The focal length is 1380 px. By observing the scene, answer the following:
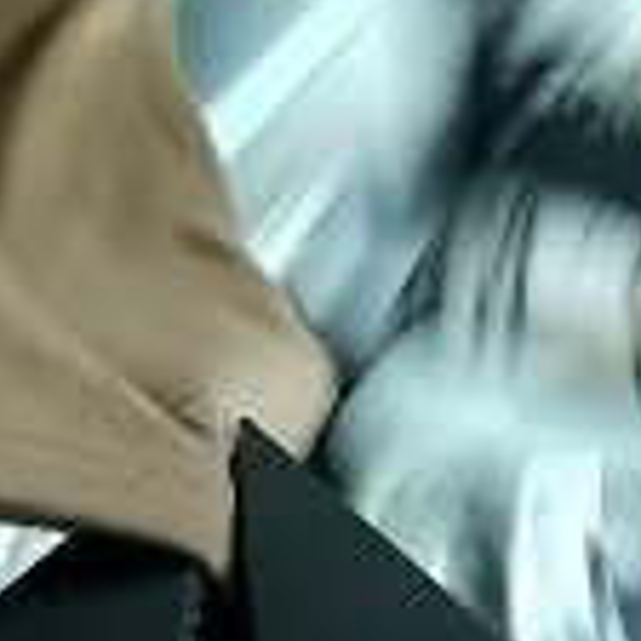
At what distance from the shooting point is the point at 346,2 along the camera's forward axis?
1055mm

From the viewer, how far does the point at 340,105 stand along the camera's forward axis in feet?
3.45

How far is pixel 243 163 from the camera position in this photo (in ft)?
2.88

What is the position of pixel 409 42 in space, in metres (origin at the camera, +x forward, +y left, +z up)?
(1.178, -0.076, 0.238)

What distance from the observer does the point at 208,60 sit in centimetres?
84.9

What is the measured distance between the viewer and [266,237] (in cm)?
91.6

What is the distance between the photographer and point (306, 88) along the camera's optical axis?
0.98 metres

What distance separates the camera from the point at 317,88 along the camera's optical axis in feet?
3.29

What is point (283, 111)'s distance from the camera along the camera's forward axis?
37.02 inches

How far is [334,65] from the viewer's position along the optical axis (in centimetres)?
103.7
